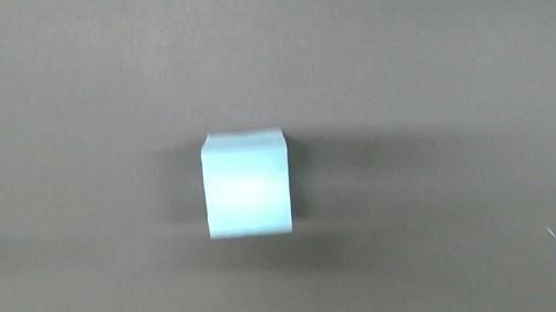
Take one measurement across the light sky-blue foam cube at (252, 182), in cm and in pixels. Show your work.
True size ≈ 5.6 cm
Edge pixels: (204, 186), (288, 180)
Apparent size = √((288 - 204)² + (186 - 180)²) = 84 px
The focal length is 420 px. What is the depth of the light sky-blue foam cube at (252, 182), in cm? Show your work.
Distance from the camera = focal length × true size / apparent size = 420 × 5.6 / 84 = 28.0 cm
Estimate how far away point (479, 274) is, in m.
0.376
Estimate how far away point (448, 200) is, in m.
0.353
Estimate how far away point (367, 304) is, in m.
0.385
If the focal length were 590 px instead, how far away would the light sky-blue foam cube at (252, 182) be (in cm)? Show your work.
Distance from the camera = focal length × true size / apparent size = 590 × 5.6 / 84 = 39.3 cm
